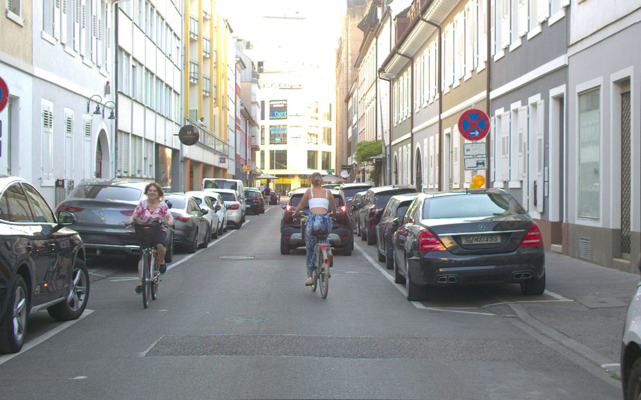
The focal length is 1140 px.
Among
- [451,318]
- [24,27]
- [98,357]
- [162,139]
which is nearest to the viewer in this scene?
[98,357]

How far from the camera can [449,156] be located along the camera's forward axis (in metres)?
43.4

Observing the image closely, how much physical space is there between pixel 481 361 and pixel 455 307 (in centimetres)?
480

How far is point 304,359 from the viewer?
1025 centimetres

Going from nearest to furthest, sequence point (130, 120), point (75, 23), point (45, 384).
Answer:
point (45, 384), point (75, 23), point (130, 120)

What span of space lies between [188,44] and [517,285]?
4510 cm

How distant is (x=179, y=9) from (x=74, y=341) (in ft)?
141

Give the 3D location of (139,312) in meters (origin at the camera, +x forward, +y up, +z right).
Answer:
(14.29, -1.45, -2.24)

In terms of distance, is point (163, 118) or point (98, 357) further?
point (163, 118)

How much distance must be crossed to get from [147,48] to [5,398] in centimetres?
3543

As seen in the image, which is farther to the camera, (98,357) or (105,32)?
(105,32)

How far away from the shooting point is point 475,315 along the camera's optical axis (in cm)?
1423

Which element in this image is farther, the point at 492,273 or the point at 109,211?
the point at 109,211

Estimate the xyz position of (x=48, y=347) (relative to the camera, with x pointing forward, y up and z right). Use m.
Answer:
(11.10, -1.47, -2.62)

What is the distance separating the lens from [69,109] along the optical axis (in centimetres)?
2947

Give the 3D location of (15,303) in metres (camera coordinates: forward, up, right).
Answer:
(9.89, -0.92, -2.62)

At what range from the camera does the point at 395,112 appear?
235ft

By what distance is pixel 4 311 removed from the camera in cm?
975

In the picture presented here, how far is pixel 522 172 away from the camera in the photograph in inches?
1147

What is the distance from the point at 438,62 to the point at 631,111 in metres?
28.2

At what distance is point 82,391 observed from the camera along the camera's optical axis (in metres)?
8.59

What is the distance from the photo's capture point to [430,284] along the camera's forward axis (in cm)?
1503

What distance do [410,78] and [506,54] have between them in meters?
30.6
